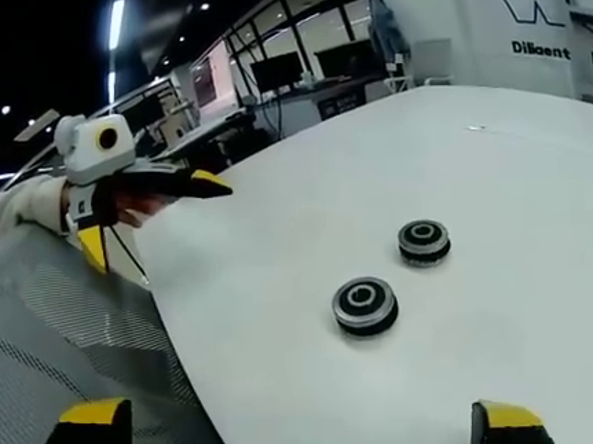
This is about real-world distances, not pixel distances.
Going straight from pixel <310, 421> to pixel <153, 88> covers 599 cm.
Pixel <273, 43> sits 424 cm from the camera.
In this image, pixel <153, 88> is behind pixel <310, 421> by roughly 458 cm.
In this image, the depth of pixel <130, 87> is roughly 442 cm.
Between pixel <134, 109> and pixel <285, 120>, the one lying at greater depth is pixel <134, 109>.
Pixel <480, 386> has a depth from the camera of 12 cm.
